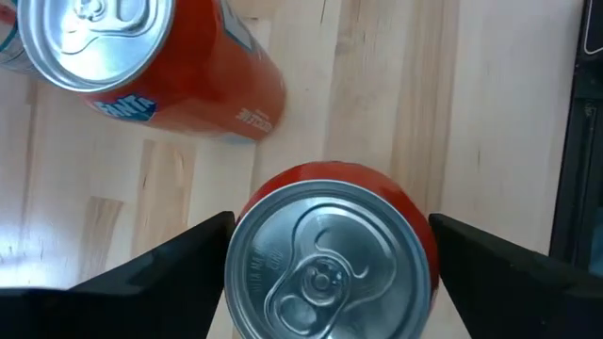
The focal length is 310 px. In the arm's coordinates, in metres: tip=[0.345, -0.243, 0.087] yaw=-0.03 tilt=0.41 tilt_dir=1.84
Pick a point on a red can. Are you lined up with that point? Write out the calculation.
Red can: pixel (329, 264)
Going straight down, the gripper lands at: (332, 225)
Gap right in the image ≈ 0.001 m
Gap up in the image ≈ -0.007 m
Image right, in the arm's axes = (cos(yaw), sin(yaw)) = (cos(-0.03), sin(-0.03)) = (1.000, -0.030)
Image up, in the arm's axes = (-sin(yaw), cos(yaw)) = (0.030, 1.000)
Move = gap right * image right + gap up * image up = 0.001 * (1.000, -0.030) + (-0.007) * (0.030, 1.000) = (0.001, -0.007) m
Goal = tip + move = (0.345, -0.243) + (0.001, -0.007) = (0.346, -0.250) m
Distance to move = sqrt(0.001^2 + (-0.007)^2) = 0.007 m
Lined up (within 0.02 m)? 0.007 < 0.02, so yes
